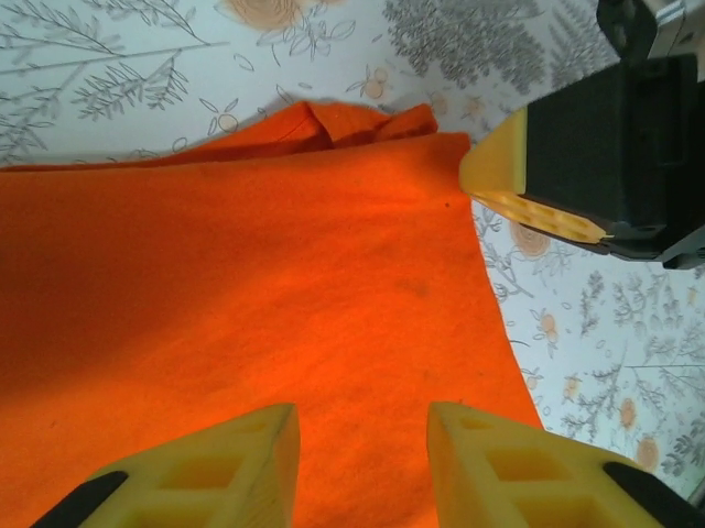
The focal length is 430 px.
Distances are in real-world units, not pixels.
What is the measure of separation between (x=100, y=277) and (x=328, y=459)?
12.2cm

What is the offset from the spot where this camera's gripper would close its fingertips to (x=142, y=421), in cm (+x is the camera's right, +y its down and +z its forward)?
(-7.8, 2.2, 5.9)

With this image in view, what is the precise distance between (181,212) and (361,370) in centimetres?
10.8

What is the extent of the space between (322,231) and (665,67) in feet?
0.483

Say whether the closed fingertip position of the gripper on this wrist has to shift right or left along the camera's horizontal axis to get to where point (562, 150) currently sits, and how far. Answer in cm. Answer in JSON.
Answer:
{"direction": "right", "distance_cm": 7.2}

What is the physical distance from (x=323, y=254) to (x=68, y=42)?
139 mm

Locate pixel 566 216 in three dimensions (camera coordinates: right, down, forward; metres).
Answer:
(0.076, -0.018, 0.155)

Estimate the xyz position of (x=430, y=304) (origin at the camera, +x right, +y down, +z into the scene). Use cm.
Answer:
(4.0, 2.1, 23.3)

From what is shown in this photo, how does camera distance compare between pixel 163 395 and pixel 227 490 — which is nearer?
pixel 227 490

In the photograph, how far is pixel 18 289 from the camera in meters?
0.144

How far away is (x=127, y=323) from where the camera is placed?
159mm

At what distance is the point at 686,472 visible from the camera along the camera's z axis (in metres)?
0.346

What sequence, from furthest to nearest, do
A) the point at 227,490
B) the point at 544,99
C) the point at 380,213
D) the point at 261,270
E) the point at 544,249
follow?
the point at 544,249 → the point at 380,213 → the point at 261,270 → the point at 544,99 → the point at 227,490

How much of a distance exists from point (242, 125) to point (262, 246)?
0.203ft

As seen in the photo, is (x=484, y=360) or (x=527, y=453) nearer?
(x=527, y=453)

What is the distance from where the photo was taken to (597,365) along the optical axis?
1.016 ft

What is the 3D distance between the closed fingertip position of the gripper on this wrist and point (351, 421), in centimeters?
11.3

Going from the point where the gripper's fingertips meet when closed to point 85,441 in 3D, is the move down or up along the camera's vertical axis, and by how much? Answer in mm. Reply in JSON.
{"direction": "down", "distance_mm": 25}

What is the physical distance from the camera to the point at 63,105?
172 mm

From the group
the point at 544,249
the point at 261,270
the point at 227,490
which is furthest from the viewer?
the point at 544,249

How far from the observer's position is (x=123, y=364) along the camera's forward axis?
15.5 cm

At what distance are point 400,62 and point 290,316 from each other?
0.556 ft

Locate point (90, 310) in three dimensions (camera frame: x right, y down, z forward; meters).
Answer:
(-0.096, 0.017, 0.153)

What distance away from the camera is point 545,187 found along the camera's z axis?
153mm

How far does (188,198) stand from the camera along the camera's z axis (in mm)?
178

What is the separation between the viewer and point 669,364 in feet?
1.160

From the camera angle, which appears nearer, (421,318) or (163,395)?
(163,395)
